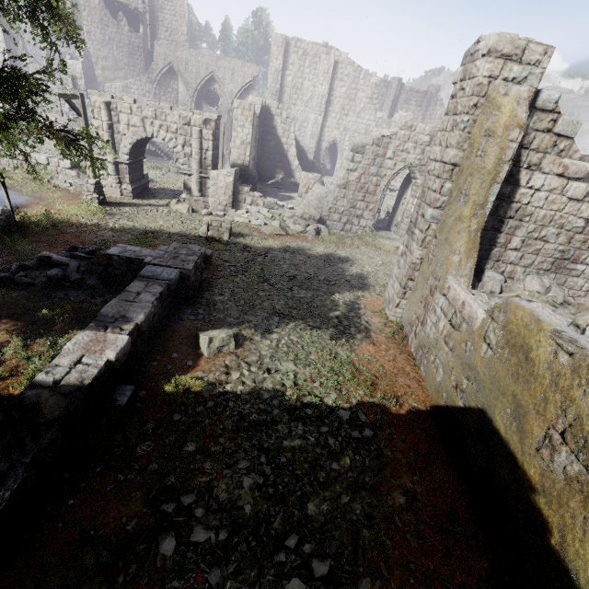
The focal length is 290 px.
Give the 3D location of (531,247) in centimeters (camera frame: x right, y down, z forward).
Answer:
(685, -137, 852)

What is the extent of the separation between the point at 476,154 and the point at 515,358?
4.87 m

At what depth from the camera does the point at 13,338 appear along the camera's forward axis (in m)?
6.07

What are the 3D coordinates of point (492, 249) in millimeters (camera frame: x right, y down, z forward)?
(5777, -1300, 8578)

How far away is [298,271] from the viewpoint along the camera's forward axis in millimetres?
11898

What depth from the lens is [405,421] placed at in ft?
19.6

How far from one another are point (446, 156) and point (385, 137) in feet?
30.1

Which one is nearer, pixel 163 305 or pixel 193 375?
pixel 193 375

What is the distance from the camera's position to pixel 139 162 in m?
17.5

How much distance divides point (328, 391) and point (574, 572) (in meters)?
4.05

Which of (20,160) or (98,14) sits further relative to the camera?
(98,14)

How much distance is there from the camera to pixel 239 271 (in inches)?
432

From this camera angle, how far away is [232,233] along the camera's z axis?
14.8 m

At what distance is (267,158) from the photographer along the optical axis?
82.8 feet

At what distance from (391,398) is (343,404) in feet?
3.61

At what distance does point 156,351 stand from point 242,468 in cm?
338

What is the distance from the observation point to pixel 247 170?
20500mm

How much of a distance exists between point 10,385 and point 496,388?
8.33 metres

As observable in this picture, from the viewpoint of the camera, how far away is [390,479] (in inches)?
192

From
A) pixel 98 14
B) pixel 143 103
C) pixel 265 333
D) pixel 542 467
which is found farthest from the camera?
pixel 98 14

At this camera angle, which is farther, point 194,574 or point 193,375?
point 193,375

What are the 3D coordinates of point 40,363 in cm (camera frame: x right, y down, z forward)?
(-483, 132, 561)

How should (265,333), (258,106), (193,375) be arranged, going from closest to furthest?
(193,375), (265,333), (258,106)
